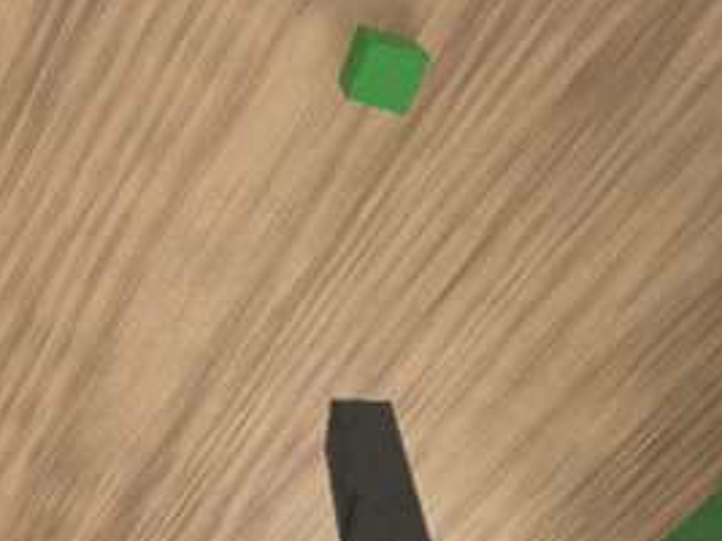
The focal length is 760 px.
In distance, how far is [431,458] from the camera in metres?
0.474

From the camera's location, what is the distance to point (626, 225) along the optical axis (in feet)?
1.354

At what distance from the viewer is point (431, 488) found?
0.486 m

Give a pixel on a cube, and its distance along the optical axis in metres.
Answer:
(382, 71), 0.318 metres

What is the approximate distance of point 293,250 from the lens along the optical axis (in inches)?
15.27

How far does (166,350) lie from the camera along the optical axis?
1.334 ft
